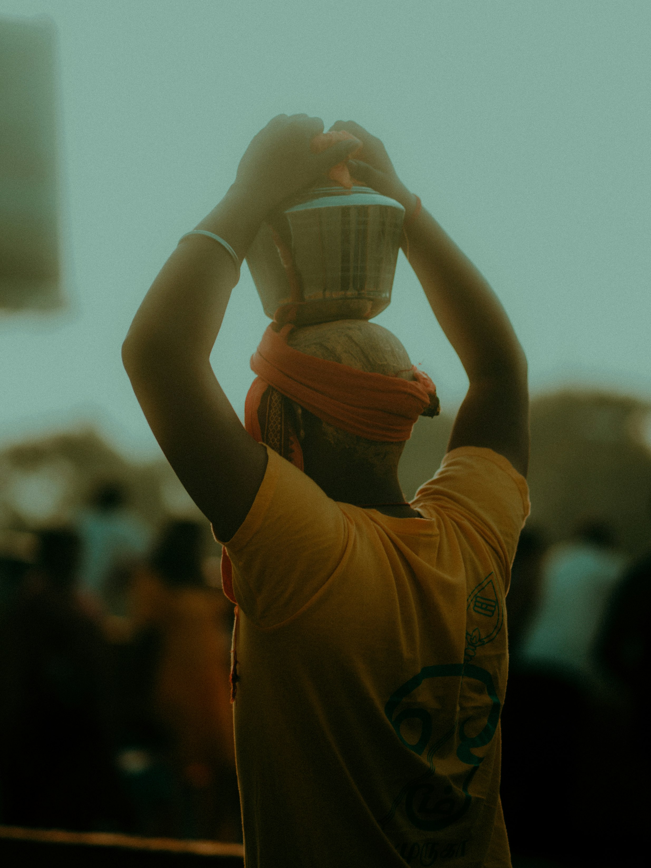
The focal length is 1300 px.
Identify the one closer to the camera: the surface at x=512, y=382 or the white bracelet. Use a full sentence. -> The nearer to the camera, of the surface at x=512, y=382 and the white bracelet, is the white bracelet.
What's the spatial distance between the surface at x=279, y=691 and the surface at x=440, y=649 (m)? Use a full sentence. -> The estimated distance from the surface at x=440, y=649 to the surface at x=279, y=691 is 0.19 metres.
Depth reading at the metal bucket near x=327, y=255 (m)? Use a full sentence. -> Seen from the camera, the metal bucket near x=327, y=255 lies at a depth of 1.50 metres.
